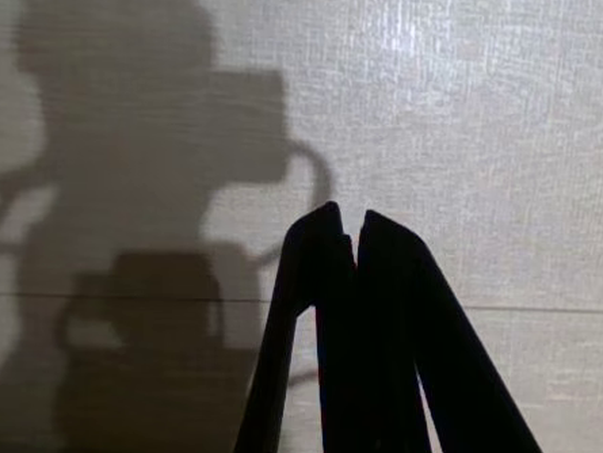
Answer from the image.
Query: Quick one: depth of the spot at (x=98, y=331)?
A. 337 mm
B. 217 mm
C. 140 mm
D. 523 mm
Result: D.
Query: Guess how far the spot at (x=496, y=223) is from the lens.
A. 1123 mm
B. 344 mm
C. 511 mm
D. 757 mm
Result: C.
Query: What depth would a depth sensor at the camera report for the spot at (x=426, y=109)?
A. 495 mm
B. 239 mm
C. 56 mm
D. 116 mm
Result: A.
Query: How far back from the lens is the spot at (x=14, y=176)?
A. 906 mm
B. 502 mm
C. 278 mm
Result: B.
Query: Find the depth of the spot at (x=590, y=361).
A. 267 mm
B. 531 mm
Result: B.
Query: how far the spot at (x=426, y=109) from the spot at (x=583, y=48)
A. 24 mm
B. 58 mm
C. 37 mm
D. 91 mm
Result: D.
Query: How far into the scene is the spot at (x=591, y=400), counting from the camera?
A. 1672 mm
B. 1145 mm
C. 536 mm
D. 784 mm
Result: C.
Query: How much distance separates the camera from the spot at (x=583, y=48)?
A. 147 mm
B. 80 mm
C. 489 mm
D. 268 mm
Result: C.
